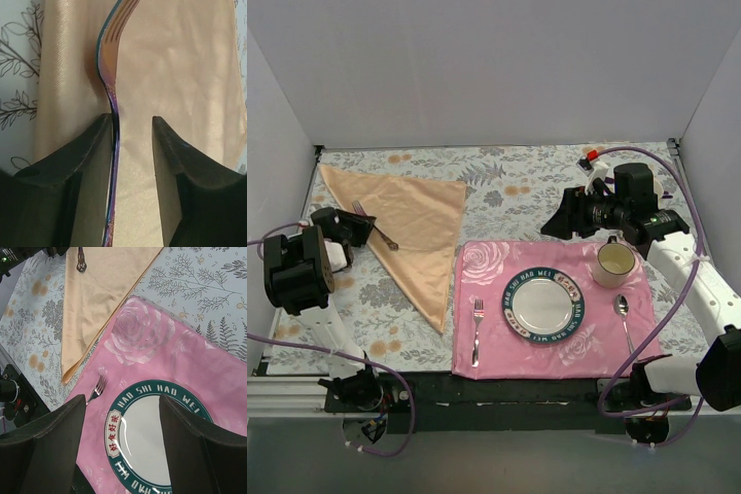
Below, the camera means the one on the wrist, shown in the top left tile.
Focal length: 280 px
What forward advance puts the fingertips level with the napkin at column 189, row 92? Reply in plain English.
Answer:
Counting only the direction the gripper points, the napkin at column 189, row 92 is ahead of the jaw tips by 6.5 centimetres.
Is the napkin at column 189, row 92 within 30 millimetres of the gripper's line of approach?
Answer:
no
